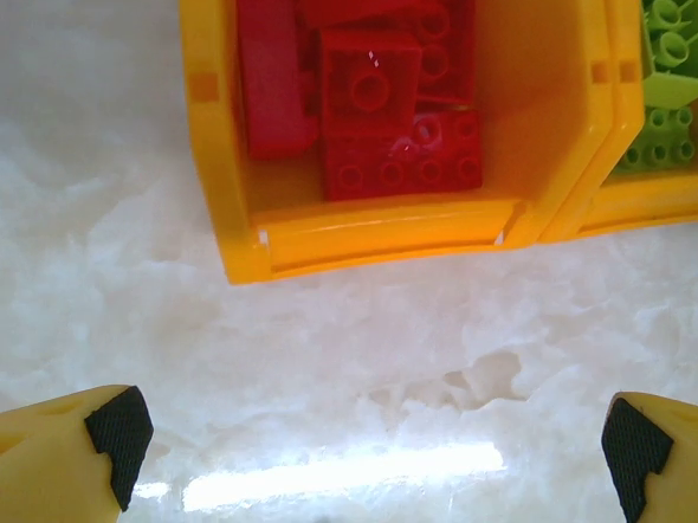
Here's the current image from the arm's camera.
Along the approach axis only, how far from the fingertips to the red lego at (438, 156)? About 11.5cm.
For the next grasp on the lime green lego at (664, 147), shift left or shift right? Going by the photo, right.
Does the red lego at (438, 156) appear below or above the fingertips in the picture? In the picture, the red lego at (438, 156) is above the fingertips.
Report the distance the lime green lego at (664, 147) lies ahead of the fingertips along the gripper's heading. Estimated 14.9cm.
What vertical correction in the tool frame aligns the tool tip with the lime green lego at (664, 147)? 1.6cm up in the wrist view.
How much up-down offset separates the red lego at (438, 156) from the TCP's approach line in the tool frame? Shift 2.1cm up to line up.
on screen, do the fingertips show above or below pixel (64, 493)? The fingertips appear above pixel (64, 493) in the picture.
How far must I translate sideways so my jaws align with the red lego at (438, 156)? 2.6cm to the right, approximately.
